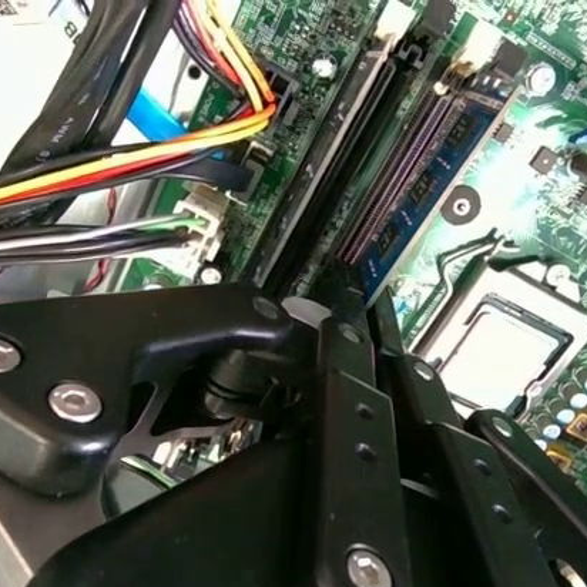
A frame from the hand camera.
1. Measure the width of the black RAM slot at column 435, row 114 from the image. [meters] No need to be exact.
0.01
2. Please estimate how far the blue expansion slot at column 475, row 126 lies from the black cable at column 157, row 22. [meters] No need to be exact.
0.08
